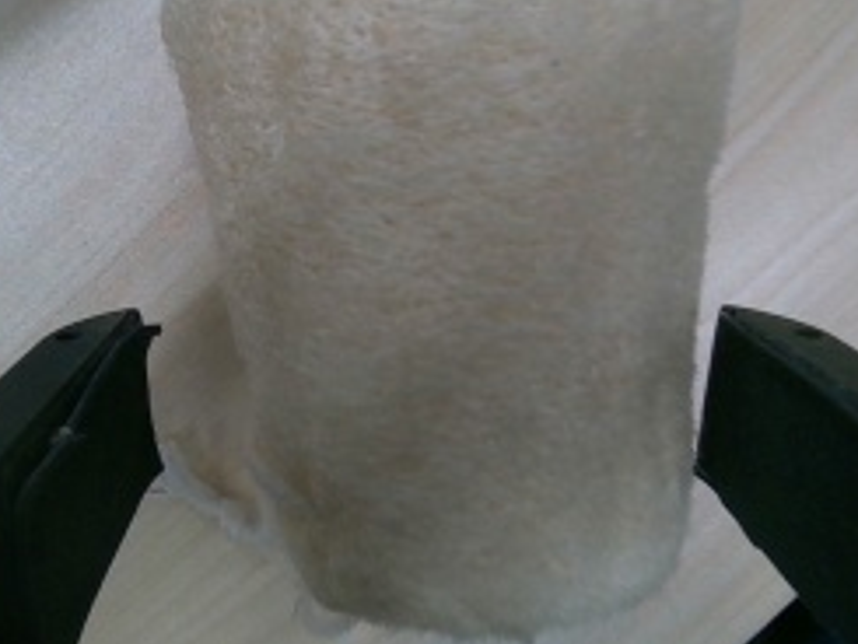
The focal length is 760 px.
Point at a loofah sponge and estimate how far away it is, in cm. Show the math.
Position in the image: (453, 89)
Edges: (222, 273), (694, 298)
Size in pixels = √((694 − 222)² + (298 − 273)²) = 473 px
Physical size ≈ 4.3 cm
Distance from the camera = focal length × physical size ÷ size in pixels = 760 × 4.3 ÷ 473 = 6.9 cm
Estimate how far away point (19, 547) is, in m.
0.064
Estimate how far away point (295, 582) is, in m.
0.139
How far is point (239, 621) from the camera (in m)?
0.139
